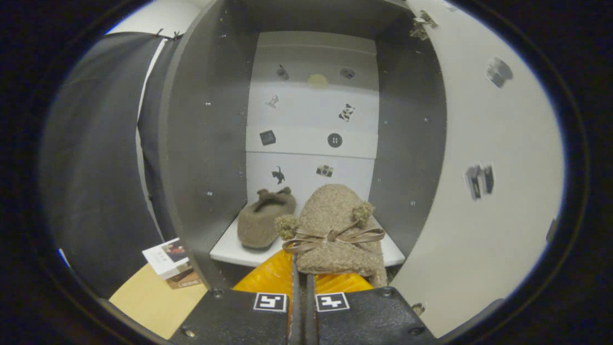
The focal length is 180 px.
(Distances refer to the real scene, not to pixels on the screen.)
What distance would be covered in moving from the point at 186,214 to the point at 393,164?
1.316 ft

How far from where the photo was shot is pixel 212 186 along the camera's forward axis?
0.930ft

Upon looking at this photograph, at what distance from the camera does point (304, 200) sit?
504 mm

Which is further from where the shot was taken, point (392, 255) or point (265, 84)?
point (265, 84)

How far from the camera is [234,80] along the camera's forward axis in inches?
12.83

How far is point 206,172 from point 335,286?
0.266 m

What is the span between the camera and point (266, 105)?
440 millimetres

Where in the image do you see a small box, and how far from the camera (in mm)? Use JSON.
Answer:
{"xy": [169, 256], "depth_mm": 393}

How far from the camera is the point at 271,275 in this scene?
0.090m

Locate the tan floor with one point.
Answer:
[153,302]

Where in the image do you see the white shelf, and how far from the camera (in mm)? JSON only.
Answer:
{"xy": [227, 250], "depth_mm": 260}

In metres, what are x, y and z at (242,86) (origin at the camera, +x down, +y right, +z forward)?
(-0.243, -0.152, 0.374)

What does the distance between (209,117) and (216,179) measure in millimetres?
128

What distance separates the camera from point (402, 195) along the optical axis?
31.6 cm

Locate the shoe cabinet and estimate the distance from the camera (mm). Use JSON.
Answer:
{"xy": [200, 140], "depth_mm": 237}

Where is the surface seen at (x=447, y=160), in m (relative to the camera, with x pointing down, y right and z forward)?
(-0.022, 0.194, 0.192)

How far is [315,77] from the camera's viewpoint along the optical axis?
1.396ft

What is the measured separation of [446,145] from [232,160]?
0.401m

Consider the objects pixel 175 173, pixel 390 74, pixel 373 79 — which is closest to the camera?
pixel 175 173

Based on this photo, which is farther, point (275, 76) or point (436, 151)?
point (275, 76)

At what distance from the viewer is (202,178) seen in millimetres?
250
